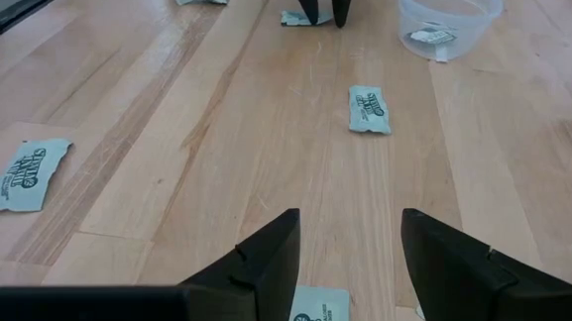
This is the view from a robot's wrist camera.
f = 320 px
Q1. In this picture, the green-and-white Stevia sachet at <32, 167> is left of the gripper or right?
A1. left

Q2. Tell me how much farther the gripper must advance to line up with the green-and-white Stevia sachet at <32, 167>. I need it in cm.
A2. 10.4 cm

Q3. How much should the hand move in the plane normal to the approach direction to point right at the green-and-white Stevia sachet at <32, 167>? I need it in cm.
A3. left 20.2 cm, down 2.0 cm

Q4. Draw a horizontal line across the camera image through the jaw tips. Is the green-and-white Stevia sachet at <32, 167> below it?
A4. no

